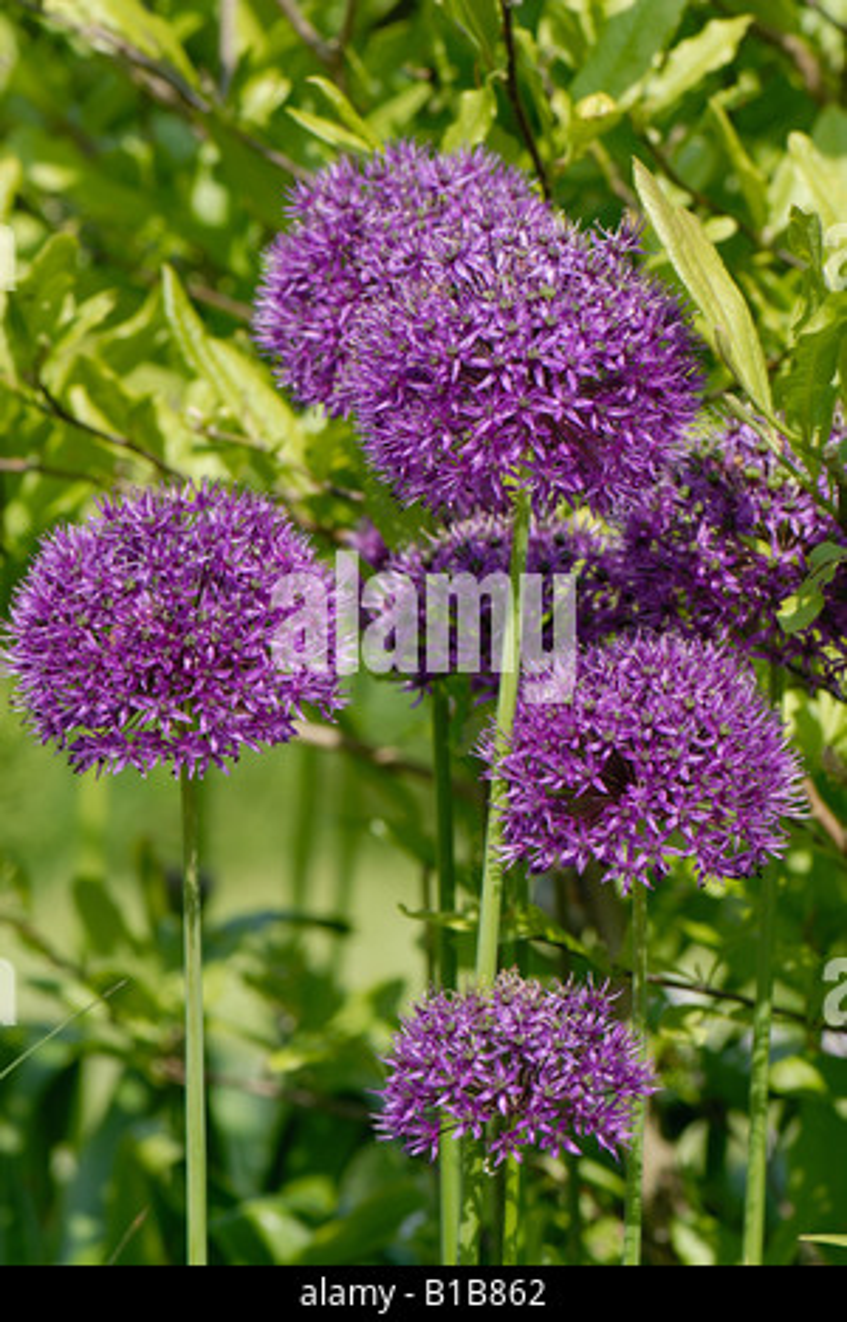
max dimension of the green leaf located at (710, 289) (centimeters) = 7.7
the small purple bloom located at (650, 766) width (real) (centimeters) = 8.2
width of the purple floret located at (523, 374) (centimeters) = 9.6
